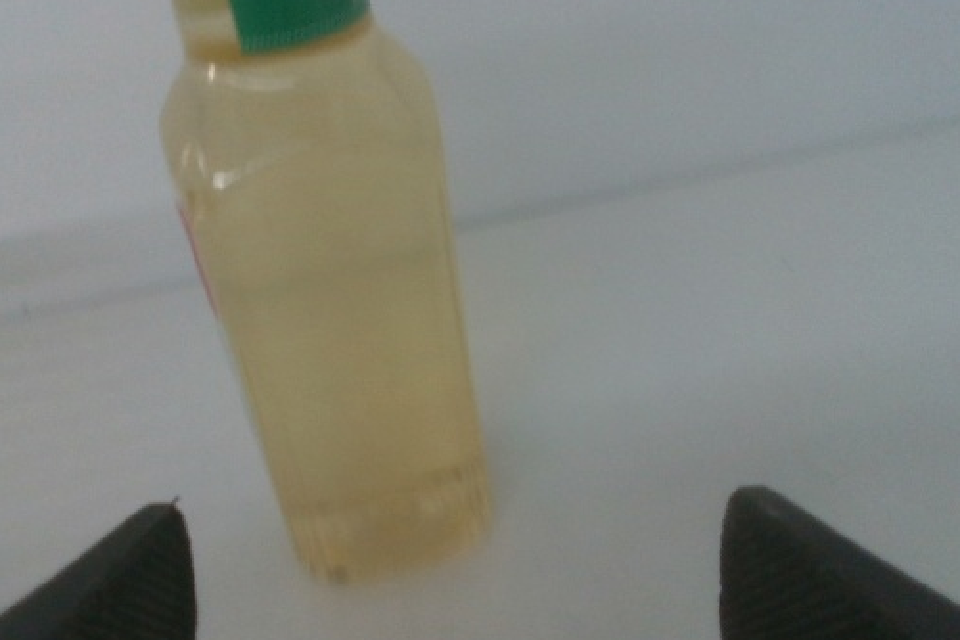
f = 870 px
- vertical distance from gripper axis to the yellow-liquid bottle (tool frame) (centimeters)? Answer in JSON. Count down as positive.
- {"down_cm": -4.7}
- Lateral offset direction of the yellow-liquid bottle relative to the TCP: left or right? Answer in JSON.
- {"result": "left"}
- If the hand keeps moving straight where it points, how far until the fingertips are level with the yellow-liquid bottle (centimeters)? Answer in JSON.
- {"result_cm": 8.1}
